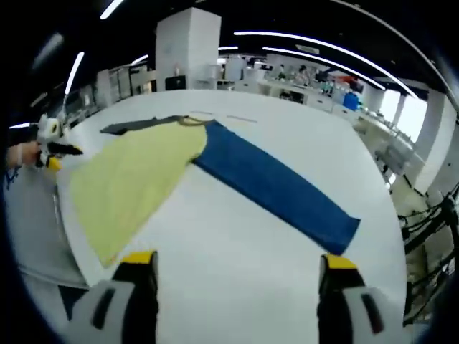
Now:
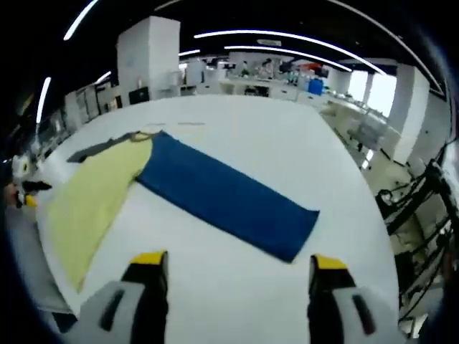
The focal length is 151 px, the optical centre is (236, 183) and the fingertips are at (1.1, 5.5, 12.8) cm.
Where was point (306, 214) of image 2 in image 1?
[349, 221]
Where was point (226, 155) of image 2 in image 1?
[282, 155]
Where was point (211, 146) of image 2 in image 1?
[263, 143]
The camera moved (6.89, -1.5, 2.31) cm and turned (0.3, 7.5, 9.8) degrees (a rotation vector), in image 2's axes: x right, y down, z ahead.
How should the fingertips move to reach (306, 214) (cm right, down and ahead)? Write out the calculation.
In image 1: (349, 221)
Lens distortion: too large to triangulate
Estimated depth ≈ 19.6 cm
Right of the camera ≈ 10.0 cm
Down from the camera ≈ 4.4 cm
From the fingertips = (right, down, depth) - fingertips = (10.0, 4.4, 19.6) - (1.1, 5.5, 12.8) = (8.9, -1.1, 6.8) cm
Between the fingers? no
